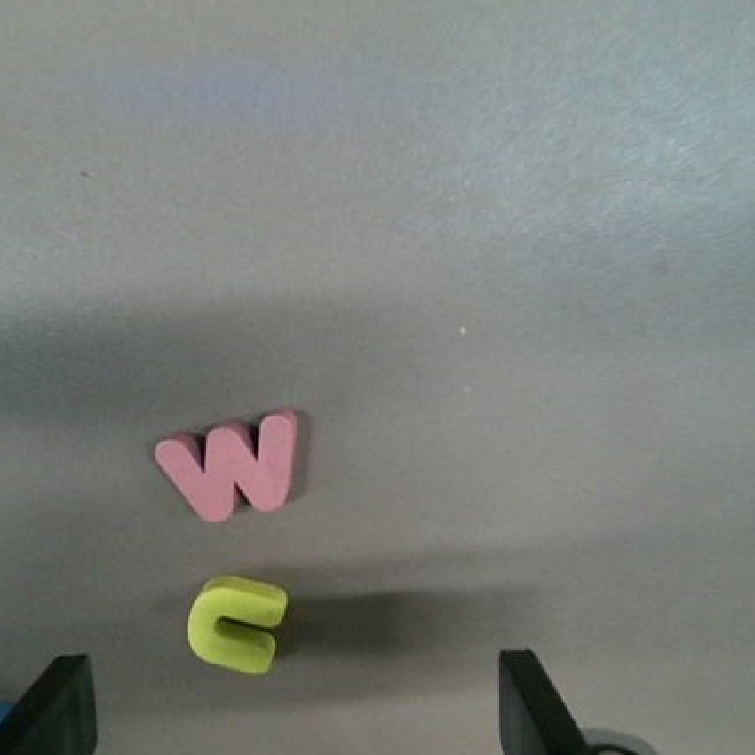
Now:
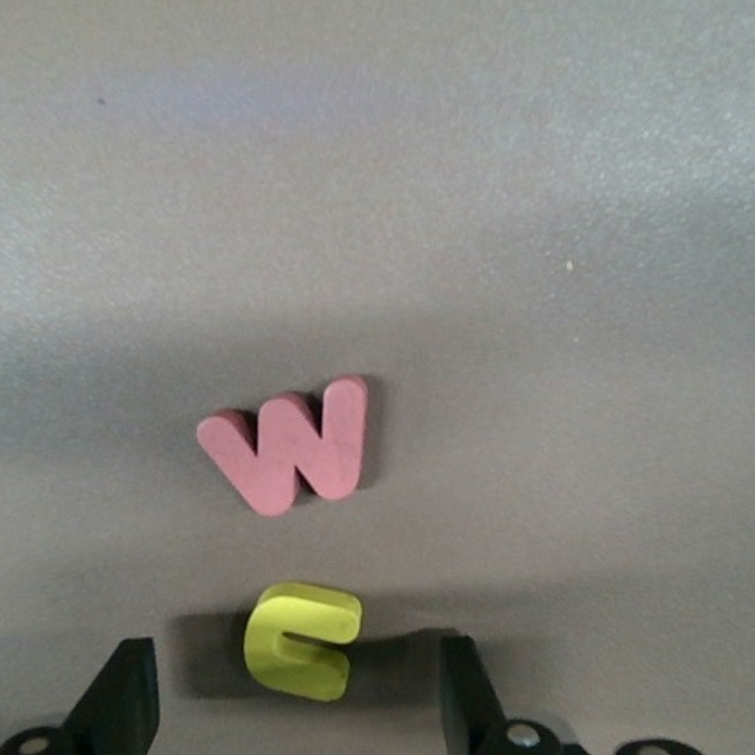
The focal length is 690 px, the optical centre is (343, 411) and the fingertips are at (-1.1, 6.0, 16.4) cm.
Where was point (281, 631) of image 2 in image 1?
[219, 616]
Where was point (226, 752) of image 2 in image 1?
[169, 713]
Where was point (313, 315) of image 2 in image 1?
[263, 335]
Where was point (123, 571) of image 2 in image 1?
[87, 560]
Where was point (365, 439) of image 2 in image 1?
[293, 463]
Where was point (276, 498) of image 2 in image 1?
[218, 507]
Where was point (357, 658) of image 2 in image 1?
[283, 635]
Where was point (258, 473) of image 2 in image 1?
[204, 487]
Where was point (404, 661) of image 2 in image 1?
[321, 641]
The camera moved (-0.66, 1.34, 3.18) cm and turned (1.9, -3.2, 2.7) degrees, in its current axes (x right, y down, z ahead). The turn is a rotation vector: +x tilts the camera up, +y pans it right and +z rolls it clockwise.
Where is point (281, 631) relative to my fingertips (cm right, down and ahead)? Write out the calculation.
Same point in image 1: (219, 616)
Lens distortion: small, but the shift is too small to rely on once the turn is undone
Depth ≈ 15.1 cm
Right of the camera = (x − centre x) × depth ÷ focal length = (281 − 343) × 15.1 ÷ 690 = -1.4 cm
Down from the camera = (y − centre y) × depth ÷ focal length = (631 − 411) × 15.1 ÷ 690 = 4.8 cm
From the fingertips = (right, down, depth) − fingertips = (-1.4, 4.8, 15.1) − (-1.1, 6.0, 16.4) = (-0.3, -1.2, -1.3) cm
Between the fingers? maybe
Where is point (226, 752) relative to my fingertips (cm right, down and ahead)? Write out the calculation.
Same point in image 1: (169, 713)
Lens distortion: small
Without the rotation = (169, 713) rotated by (-1.9, 3.2, -2.7) degrees = (222, 744)
Parallax in y = 744 − 752 = -8 px, too small to triangulate
Depth ≈ 16.7 cm
Right of the camera = (x − centre x) × depth ÷ focal length = (226 − 343) × 16.7 ÷ 690 = -2.8 cm
Down from the camera = (y − centre y) × depth ÷ focal length = (752 − 411) × 16.7 ÷ 690 = 8.3 cm
From the fingertips = (right, down, depth) − fingertips = (-2.8, 8.3, 16.7) − (-1.1, 6.0, 16.4) = (-1.7, 2.3, 0.3) cm
Between the fingers? no
